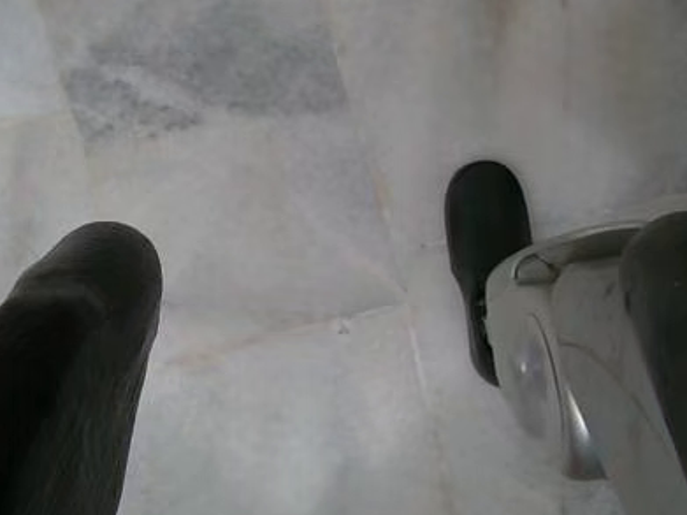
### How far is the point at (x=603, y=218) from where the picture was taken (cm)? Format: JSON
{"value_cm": 59.4}

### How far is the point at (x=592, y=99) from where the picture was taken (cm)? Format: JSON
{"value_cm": 58.2}

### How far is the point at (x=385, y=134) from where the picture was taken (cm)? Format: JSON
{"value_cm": 59.8}

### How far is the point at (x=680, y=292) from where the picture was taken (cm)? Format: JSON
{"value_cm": 8.7}

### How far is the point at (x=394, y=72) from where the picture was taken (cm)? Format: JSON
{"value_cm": 59.0}

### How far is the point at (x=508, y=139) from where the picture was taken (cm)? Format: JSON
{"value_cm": 59.1}

